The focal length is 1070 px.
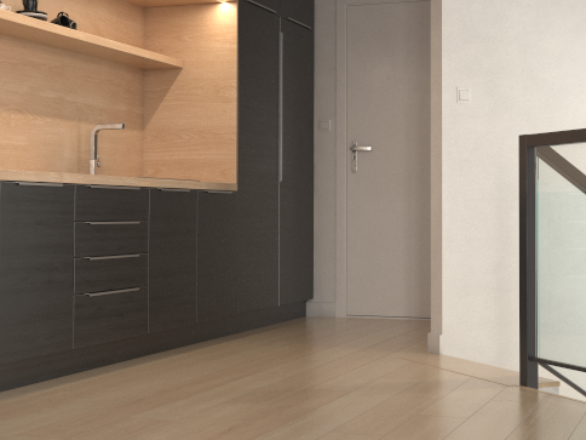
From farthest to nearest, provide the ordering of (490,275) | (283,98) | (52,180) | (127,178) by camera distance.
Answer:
(283,98)
(490,275)
(127,178)
(52,180)

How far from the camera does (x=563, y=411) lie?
3722 millimetres

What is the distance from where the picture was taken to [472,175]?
5.28 meters

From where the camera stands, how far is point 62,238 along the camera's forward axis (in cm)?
447

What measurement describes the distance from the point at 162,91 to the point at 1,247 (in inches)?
89.9

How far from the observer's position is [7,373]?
167 inches

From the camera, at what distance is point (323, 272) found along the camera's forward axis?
7153 mm

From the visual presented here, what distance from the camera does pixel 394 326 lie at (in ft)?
21.3

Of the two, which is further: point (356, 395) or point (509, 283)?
point (509, 283)

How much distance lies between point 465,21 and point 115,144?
2.05 m

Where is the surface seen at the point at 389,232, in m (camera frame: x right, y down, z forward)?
(0.63, 0.08, 6.98)

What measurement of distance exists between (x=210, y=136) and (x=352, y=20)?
1552 millimetres

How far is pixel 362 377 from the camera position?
4.51m

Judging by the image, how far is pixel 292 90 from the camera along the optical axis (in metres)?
6.80

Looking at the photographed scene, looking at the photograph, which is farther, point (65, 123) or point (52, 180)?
point (65, 123)

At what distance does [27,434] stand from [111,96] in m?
2.87

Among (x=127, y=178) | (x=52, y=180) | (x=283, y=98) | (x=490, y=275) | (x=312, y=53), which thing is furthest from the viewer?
(x=312, y=53)

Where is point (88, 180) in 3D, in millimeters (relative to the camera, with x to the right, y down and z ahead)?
(-874, -174, 4654)

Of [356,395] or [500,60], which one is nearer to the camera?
[356,395]

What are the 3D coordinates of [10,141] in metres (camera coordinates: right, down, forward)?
(-1.33, -0.37, 5.11)

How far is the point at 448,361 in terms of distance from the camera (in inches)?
195

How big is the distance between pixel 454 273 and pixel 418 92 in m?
1.98

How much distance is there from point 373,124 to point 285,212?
0.88 meters
